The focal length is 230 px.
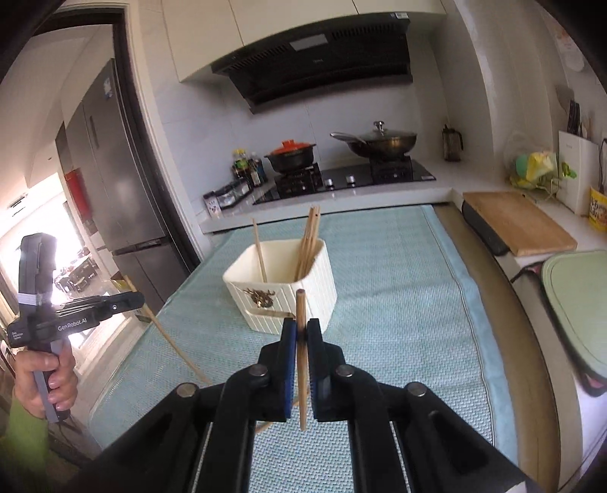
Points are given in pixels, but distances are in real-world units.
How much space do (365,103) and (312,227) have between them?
1.033 metres

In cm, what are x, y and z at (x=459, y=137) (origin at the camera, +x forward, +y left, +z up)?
(81.2, -77.1, 60.4)

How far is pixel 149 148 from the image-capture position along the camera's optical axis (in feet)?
2.405

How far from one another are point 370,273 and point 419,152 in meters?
0.986

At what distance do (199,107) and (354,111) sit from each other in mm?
829

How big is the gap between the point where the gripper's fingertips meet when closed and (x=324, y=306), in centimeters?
25.8

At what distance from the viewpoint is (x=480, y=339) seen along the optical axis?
0.272 m

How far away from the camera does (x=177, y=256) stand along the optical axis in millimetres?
1060

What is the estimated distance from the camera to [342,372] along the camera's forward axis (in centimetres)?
7.4

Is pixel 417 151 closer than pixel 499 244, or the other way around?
pixel 499 244

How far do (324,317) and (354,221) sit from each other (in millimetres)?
416

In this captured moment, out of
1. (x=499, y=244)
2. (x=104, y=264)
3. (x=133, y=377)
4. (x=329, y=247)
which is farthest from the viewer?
(x=104, y=264)

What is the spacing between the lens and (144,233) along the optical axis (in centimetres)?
104.9

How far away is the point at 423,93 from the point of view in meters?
0.860

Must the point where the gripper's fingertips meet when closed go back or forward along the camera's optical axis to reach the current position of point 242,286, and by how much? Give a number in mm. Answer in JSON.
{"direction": "forward", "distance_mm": 233}

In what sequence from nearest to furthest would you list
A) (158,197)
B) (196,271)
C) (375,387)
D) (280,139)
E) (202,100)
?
(375,387) < (196,271) < (158,197) < (202,100) < (280,139)

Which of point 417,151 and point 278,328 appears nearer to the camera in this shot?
point 278,328

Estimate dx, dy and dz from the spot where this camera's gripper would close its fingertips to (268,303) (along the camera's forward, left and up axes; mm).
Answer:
(231, 50, -28)

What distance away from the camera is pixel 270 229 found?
2.736 feet

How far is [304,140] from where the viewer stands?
1208 mm

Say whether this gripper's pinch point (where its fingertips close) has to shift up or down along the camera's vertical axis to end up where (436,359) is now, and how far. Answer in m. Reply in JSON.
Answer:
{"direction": "down", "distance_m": 0.106}

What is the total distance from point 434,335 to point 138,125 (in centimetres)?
119.2

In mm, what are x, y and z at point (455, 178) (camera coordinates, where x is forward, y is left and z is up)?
(696, -588, 319)

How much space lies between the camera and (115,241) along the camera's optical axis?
47.29 inches

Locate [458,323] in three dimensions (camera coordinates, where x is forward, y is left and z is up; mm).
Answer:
(313, -264, -102)

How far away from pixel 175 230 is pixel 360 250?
82.5 cm
